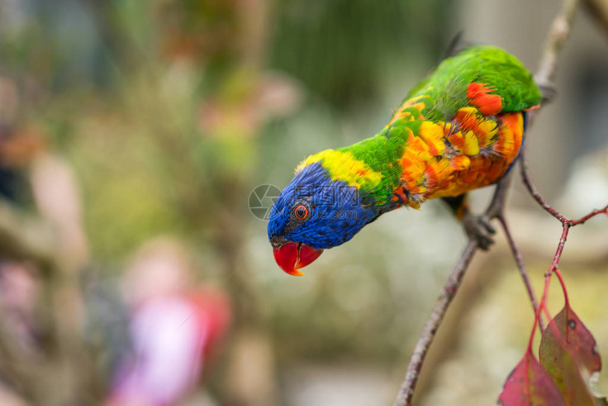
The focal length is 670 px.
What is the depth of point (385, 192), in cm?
33.6
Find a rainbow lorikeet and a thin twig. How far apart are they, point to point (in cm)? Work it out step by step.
Rainbow lorikeet: at (410, 155), depth: about 34.6 cm
Thin twig: at (521, 267), depth: about 37.7 cm
Gap across the image: about 9.0 cm
Depth gap = 37.7 - 34.6 = 3.1 cm
Straight-line distance = sqrt(gap across the image^2 + depth gap^2) = sqrt(9.0^2 + 3.1^2) = 9.5 cm
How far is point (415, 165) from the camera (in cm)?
34.7
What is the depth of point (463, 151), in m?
0.356
